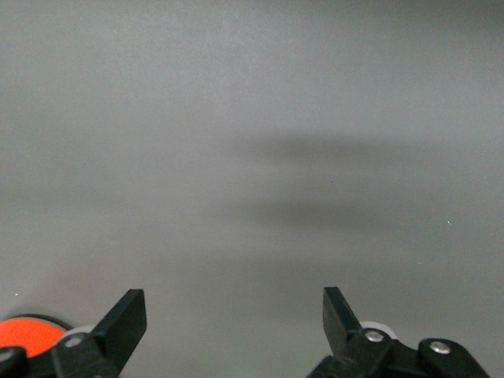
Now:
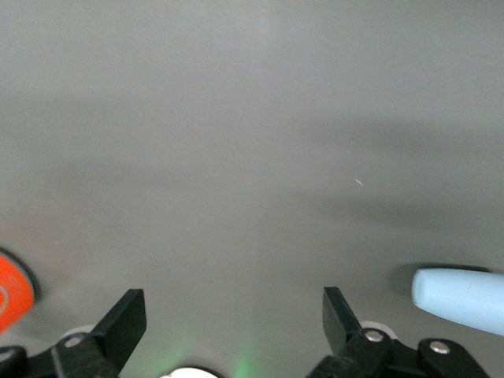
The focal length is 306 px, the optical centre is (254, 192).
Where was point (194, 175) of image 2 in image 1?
[293, 225]
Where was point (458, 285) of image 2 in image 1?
out of view
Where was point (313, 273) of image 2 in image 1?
[400, 307]
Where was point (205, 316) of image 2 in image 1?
[285, 363]
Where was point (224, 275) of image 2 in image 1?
[311, 319]
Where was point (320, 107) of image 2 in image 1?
[420, 159]
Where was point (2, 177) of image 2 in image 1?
[69, 241]
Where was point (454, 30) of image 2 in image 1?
out of view
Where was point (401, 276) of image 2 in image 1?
[479, 301]
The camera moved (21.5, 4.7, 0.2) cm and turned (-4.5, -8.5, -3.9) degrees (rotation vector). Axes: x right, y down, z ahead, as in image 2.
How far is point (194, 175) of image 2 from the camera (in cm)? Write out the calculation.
Match in image 1: (293, 225)
Lens distortion: small
With the camera's turn undone = (293, 225) rotated by (4.5, 8.5, 3.9) degrees = (338, 206)
Disparity in x = 338 − 194 = 144 px
Pixels from centre = 338 − 254 = 84 px
Depth = (focal length × move right − pixels from centre × move ahead) / disparity = (306 × 21.5 − 84 × 0.2) / 144 = (6579 − 16.8) / 144 = 6562.2 / 144 = 45.6 cm
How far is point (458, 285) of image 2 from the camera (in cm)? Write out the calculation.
Match in image 1: out of view, so can't triangulate
Estimated depth ≈ 40.8 cm
